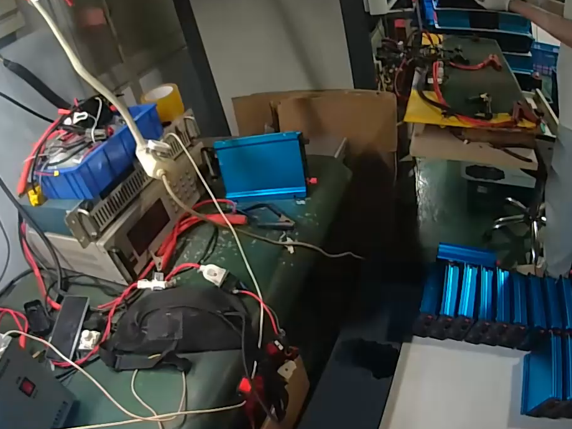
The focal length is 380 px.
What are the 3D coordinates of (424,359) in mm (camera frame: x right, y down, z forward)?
(466, 473, 1150)

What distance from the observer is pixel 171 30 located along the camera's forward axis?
149.1cm

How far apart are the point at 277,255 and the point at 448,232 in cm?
124.3

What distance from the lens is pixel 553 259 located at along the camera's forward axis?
1.239 metres

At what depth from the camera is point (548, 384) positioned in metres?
0.832

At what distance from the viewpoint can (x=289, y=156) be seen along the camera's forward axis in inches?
36.49

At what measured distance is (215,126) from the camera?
173.5 cm

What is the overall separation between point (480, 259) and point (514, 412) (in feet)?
1.804

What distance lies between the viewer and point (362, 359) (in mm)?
1237

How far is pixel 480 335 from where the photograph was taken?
1096 mm

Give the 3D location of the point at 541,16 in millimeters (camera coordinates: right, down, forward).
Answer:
(655, -539, 727)

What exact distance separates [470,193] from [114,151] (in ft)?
5.843

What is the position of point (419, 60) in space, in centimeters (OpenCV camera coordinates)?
(56.1, -66.1, 145.4)

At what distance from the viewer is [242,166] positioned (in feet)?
3.160

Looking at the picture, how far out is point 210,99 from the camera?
5.411 ft
